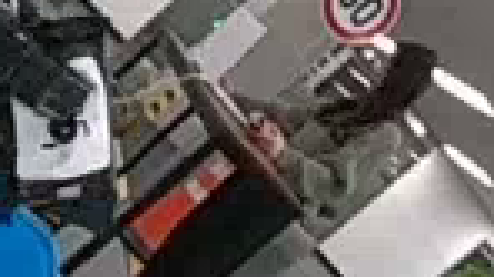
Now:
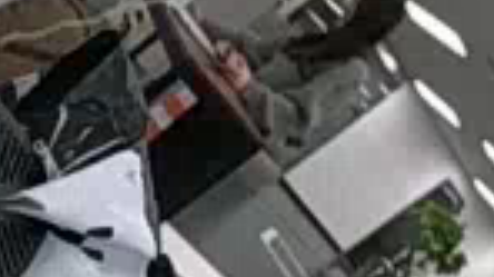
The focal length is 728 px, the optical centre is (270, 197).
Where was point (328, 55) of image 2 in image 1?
[360, 120]
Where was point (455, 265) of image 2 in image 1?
out of view
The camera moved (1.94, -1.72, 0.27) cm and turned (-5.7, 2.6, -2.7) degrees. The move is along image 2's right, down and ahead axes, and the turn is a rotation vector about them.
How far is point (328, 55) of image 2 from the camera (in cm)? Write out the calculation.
In image 1: (360, 120)
Lens distortion: small
Without the rotation = (360, 120) rotated by (5.7, -2.6, 2.7) degrees = (333, 50)
Shift in x = 333 - 328 = 5 px, too small to triangulate
Estimated depth ≈ 255.3 cm
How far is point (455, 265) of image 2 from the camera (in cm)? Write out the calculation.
In image 1: out of view, so can't triangulate
Estimated depth ≈ 799.6 cm
